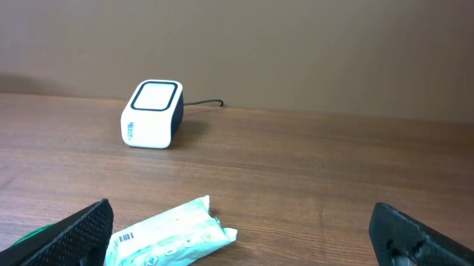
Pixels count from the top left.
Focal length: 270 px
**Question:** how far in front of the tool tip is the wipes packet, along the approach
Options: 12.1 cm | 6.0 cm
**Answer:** 12.1 cm

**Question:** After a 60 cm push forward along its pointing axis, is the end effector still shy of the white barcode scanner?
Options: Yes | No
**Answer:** No

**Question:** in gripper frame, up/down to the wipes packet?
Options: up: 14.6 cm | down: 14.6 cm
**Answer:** down: 14.6 cm

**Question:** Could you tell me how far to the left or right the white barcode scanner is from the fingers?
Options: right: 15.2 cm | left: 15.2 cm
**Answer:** left: 15.2 cm

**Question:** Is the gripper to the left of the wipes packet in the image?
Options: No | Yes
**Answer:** No

